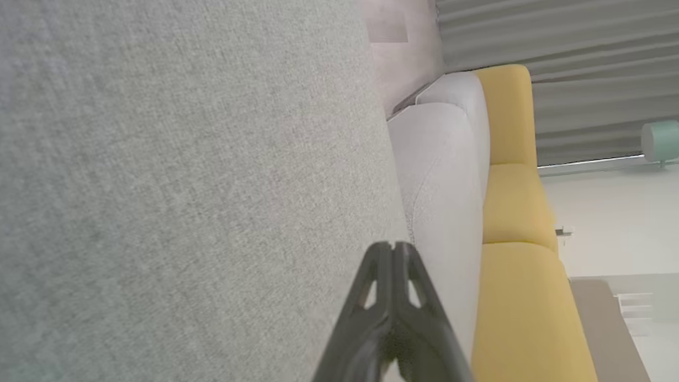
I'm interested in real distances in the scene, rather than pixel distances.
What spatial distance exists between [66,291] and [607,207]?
9.714ft

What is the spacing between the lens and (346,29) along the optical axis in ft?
1.03

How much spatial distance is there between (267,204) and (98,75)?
0.267ft

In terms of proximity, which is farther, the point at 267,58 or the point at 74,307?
the point at 267,58

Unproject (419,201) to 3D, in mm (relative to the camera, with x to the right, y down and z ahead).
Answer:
(135, 18, 687)

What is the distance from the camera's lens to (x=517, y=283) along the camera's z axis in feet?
4.47

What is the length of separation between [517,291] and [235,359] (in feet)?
4.42

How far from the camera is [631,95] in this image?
124.07 inches

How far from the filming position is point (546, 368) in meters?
0.97

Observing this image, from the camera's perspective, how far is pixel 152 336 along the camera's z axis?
13.2 cm

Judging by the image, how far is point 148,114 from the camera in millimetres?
140

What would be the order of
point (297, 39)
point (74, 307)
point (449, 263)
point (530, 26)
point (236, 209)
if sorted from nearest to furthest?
point (74, 307)
point (236, 209)
point (297, 39)
point (449, 263)
point (530, 26)

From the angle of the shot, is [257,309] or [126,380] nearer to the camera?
[126,380]

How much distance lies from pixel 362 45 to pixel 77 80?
26.4 cm

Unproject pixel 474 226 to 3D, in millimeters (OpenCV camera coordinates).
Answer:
(400, 106, 1179)

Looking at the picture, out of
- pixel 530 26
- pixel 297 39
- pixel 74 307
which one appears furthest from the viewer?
pixel 530 26

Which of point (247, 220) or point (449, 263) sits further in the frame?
point (449, 263)

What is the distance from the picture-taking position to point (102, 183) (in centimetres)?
12.4

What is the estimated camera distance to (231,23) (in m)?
0.18

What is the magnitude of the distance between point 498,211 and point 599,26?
7.231ft

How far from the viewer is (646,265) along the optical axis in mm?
1774

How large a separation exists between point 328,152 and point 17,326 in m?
0.17

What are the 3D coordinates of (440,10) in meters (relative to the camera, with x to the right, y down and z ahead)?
(0.836, -1.489, 3.427)
